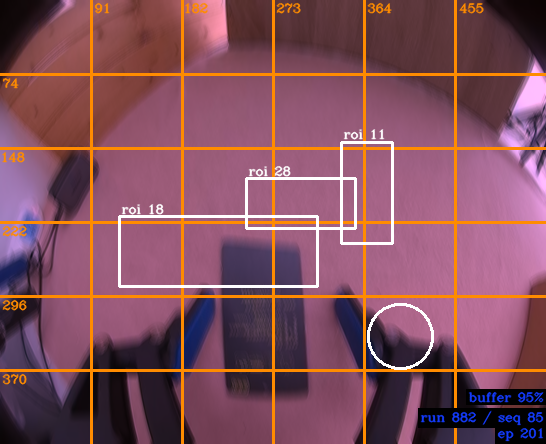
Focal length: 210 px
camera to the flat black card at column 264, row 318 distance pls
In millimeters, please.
115
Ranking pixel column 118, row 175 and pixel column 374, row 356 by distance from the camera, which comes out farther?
pixel column 118, row 175
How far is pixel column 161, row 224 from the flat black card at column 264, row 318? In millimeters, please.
103
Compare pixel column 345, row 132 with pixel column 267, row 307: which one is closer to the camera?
pixel column 267, row 307
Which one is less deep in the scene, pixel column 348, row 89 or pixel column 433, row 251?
pixel column 433, row 251
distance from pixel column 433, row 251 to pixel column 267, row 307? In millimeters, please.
123
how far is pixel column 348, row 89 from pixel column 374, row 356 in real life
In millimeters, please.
256
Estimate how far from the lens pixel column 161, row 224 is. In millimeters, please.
146
